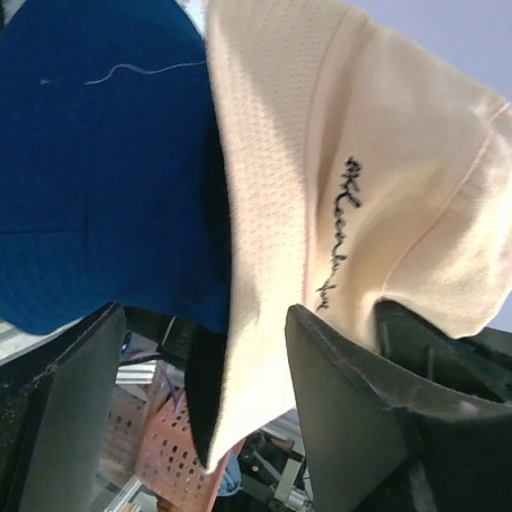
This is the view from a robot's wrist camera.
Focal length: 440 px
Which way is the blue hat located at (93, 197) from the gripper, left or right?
Should be left.

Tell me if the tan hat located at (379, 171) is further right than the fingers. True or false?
True.

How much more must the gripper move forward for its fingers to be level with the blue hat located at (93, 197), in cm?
5.8 centimeters in the pointing direction.

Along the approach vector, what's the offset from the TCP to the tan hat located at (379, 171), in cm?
6.0 centimeters from the fingertips.

